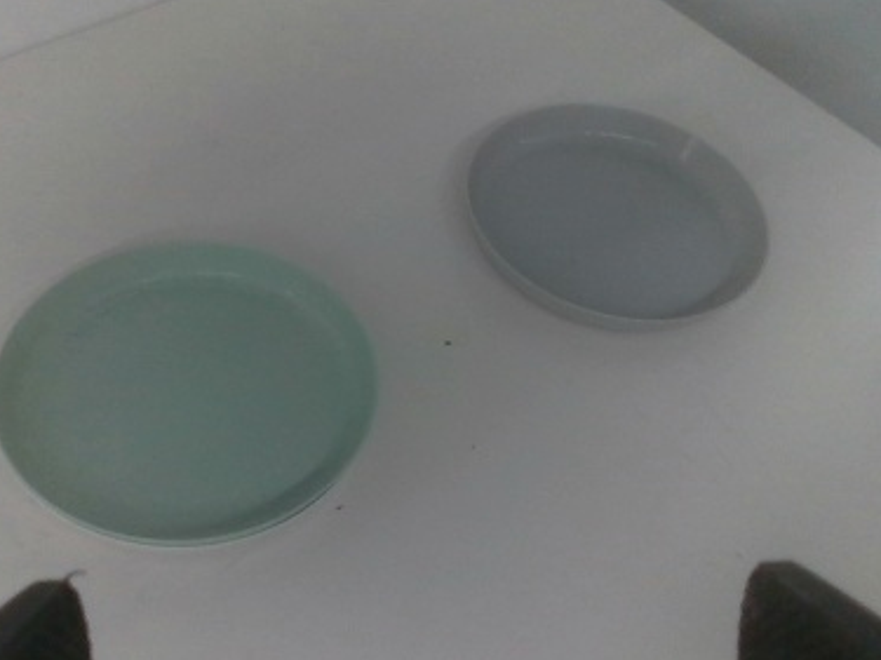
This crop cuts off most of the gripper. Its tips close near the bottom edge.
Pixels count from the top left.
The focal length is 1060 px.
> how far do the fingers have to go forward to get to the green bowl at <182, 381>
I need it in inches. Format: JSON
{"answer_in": 16.0}
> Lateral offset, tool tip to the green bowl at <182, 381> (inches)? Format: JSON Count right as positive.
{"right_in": -4.1}
